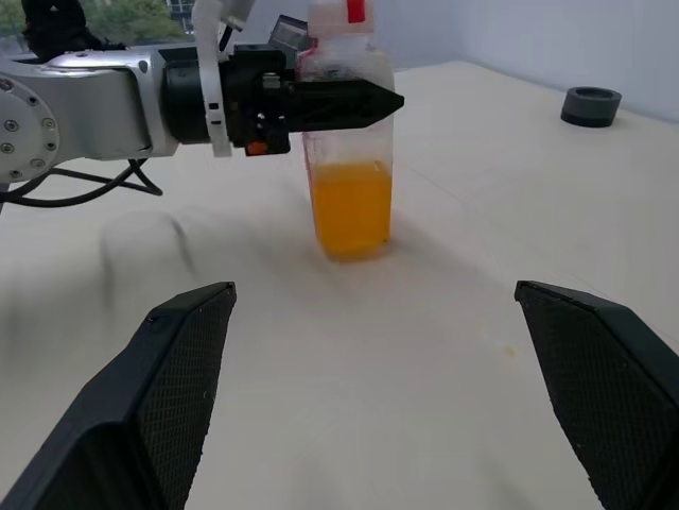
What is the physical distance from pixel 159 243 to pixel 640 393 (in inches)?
13.51

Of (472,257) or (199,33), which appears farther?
(472,257)

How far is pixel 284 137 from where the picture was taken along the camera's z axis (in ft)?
0.868

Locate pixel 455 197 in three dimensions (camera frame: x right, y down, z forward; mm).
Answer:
(115, -56, 398)

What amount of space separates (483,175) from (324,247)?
0.205 metres

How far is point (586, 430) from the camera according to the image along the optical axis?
0.076 m

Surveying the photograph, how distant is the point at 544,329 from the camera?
0.300ft

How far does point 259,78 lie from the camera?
249 mm

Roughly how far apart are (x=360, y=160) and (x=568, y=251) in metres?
0.179

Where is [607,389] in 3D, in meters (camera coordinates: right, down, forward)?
(0.046, 0.023, 0.070)

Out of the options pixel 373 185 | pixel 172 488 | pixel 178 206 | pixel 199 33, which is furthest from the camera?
pixel 178 206

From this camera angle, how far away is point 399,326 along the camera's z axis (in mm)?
263

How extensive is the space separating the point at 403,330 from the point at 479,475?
0.307 feet

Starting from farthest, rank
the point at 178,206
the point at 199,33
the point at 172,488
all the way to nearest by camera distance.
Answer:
the point at 178,206
the point at 199,33
the point at 172,488

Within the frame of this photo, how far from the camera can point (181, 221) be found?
373 millimetres

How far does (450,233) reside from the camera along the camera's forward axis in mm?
348

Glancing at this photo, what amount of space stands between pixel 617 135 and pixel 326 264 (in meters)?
0.439

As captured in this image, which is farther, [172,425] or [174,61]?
[174,61]

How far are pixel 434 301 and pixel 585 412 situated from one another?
0.676ft

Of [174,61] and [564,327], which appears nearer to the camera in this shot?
[564,327]

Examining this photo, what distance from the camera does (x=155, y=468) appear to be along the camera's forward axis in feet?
0.200

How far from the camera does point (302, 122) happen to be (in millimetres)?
262

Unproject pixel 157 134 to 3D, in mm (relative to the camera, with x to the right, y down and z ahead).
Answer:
(-111, -76, 259)
